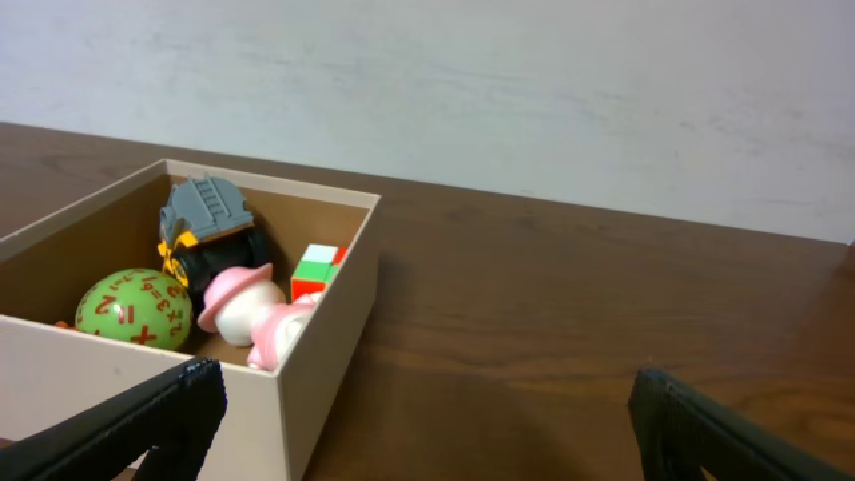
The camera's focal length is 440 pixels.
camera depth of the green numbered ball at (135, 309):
25.4 centimeters
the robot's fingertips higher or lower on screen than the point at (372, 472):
higher
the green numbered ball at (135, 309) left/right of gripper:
left
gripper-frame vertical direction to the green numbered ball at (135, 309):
down
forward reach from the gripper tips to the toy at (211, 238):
18.9 centimeters
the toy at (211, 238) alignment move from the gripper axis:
left 14.2 centimeters, down 4.8 centimeters
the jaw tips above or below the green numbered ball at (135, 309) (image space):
below
